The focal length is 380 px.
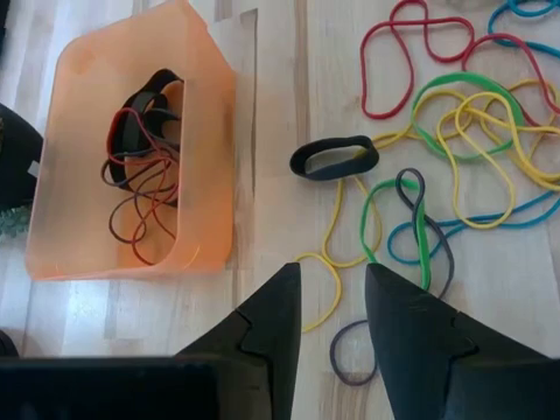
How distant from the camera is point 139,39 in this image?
29.1 centimetres

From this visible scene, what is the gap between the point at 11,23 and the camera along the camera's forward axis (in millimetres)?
485

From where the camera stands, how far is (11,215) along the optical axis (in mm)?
349

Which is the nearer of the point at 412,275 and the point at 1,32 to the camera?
the point at 412,275

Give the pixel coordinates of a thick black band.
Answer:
(333, 158)

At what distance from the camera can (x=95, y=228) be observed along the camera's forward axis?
30.2cm

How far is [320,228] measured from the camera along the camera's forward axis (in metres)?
0.24

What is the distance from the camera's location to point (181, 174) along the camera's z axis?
21.9cm

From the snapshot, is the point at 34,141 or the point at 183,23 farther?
the point at 34,141

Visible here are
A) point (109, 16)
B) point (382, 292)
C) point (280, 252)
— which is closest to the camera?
point (382, 292)

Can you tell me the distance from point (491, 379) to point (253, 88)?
0.923 feet

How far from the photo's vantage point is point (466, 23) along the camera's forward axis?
9.32 inches

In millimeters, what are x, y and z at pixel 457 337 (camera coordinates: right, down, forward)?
(30, 22, 62)

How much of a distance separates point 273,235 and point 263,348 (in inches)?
7.80

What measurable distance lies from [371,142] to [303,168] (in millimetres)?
45

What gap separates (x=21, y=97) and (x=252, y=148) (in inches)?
12.47

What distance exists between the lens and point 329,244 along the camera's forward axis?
0.788 ft

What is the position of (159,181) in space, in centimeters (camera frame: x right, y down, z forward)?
(-9.5, -2.3, 30.5)
